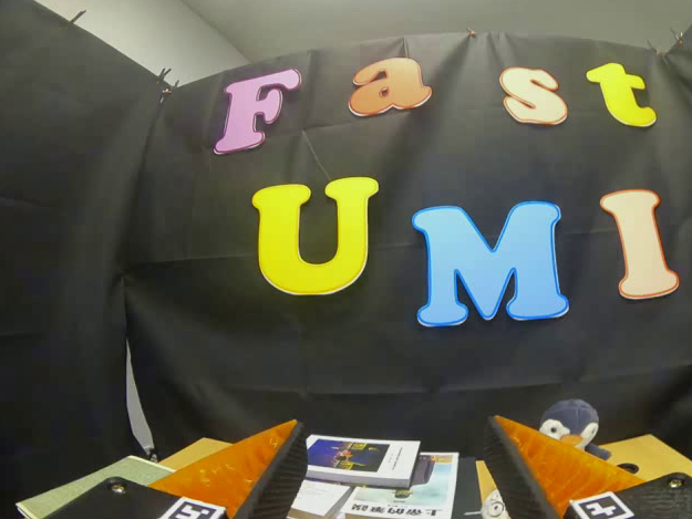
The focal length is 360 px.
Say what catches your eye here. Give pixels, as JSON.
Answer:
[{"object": "pale green book", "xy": [71, 492]}]

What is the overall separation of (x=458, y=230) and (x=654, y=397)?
66.5cm

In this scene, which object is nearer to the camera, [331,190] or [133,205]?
[331,190]

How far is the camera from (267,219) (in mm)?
936

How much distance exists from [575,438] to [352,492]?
0.359 metres

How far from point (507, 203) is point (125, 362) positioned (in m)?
1.206

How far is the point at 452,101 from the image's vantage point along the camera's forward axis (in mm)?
859

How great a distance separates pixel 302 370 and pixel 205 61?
1.924m

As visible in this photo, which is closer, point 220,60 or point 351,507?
point 351,507

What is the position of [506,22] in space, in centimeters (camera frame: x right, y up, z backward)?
(84.8, 162.4, -152.5)

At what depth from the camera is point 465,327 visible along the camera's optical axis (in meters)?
0.752

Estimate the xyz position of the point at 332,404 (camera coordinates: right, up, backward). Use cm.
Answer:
(-4.0, -39.3, -80.2)

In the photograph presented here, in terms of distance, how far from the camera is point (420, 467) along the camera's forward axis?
0.518 metres

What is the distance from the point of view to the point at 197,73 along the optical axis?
1596mm

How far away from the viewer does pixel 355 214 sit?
0.872 metres

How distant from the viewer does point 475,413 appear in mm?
706

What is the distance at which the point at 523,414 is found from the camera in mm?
669

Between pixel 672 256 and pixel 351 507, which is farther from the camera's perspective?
pixel 672 256
